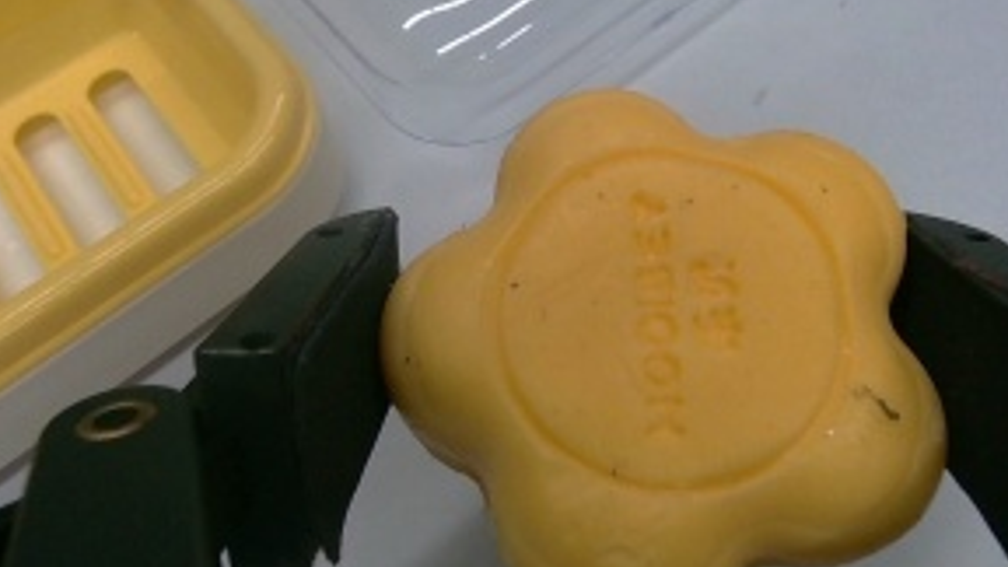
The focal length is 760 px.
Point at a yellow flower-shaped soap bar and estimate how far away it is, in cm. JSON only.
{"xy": [652, 365], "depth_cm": 7.1}
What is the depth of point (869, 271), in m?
0.079
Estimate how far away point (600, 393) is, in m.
0.070
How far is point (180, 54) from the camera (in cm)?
16.7
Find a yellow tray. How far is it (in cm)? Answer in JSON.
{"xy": [68, 106], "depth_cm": 16.6}
